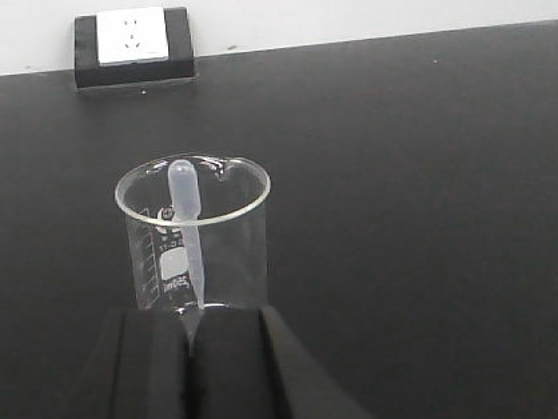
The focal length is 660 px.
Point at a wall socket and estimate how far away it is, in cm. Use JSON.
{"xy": [130, 35], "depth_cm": 80.8}
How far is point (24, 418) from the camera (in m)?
0.313
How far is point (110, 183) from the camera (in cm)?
54.0
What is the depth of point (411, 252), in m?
0.409
